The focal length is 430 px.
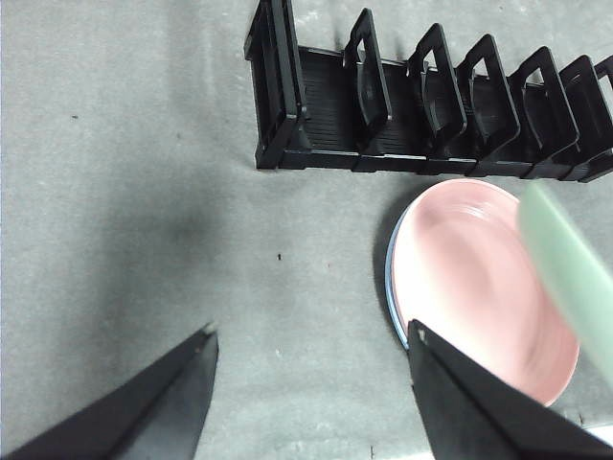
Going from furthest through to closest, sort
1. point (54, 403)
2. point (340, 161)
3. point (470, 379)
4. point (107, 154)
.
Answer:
point (340, 161) → point (107, 154) → point (54, 403) → point (470, 379)

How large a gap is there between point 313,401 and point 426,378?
232 mm

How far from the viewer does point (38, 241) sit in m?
0.284

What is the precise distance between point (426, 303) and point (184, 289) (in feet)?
0.649

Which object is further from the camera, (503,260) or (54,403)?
(503,260)

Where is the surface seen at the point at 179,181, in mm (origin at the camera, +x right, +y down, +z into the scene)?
(-102, -37, 331)

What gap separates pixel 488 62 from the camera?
0.419 m

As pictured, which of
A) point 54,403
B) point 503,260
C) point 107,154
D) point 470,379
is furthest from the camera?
point 503,260

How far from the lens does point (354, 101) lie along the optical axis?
39.7 cm

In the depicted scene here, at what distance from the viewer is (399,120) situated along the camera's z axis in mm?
414

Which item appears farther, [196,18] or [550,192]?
[550,192]

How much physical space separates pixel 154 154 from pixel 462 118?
247 mm

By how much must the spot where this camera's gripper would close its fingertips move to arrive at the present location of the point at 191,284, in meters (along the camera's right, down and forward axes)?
(-0.088, 0.009, 0.187)

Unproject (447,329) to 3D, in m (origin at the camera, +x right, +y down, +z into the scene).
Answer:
(0.113, 0.083, 0.368)

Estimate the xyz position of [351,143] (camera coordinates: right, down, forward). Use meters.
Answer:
(0.033, -0.078, 0.389)

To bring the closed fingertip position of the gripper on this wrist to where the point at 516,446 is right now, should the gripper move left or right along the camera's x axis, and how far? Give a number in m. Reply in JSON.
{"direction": "right", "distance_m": 0.031}

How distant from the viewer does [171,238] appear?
1.035ft

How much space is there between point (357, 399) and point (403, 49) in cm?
35.6

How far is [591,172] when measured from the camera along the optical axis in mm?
490

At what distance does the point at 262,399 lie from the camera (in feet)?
0.996

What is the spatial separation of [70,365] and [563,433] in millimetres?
279

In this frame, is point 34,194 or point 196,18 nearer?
point 34,194

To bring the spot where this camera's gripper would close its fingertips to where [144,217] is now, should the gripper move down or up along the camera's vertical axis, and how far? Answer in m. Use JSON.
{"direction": "up", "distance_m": 0.039}

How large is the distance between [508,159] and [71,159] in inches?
15.38

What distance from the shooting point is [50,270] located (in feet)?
0.921

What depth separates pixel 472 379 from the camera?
0.088 meters

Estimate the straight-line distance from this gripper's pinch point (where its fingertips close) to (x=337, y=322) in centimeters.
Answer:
22.4
